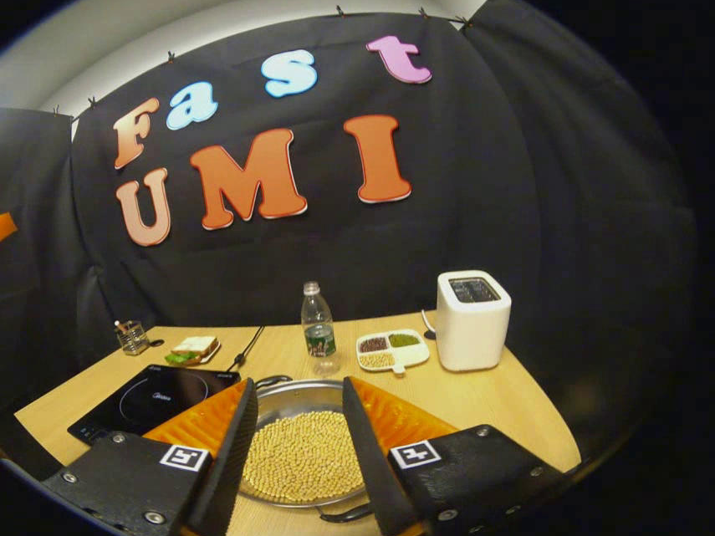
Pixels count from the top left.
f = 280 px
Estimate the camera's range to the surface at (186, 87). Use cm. 54.1
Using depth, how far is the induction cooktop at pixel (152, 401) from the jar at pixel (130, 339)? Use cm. 35.6
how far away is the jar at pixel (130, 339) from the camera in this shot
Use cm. 52.1
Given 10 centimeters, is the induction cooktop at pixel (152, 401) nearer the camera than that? Nope.
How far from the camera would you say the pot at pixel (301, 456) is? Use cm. 26.5
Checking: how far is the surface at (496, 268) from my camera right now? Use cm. 73.5
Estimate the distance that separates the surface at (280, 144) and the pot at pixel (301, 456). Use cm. 77.4
